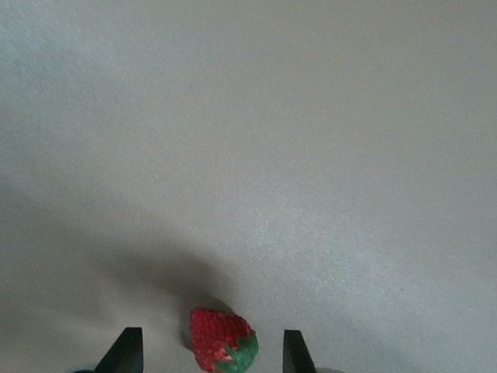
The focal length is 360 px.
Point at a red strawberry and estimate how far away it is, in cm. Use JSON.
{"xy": [225, 344], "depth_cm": 16.1}
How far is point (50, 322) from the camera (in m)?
0.17
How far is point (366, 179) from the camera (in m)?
0.20
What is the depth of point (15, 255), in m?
0.17
